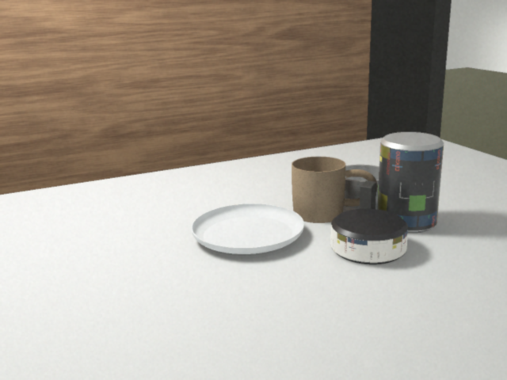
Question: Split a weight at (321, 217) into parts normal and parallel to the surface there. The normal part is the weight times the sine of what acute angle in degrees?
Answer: 4

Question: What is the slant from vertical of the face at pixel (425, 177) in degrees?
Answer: 0

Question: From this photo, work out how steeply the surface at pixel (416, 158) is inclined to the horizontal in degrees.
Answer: 90

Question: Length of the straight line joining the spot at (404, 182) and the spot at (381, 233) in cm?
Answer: 9

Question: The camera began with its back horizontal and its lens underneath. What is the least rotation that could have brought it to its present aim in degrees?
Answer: 70

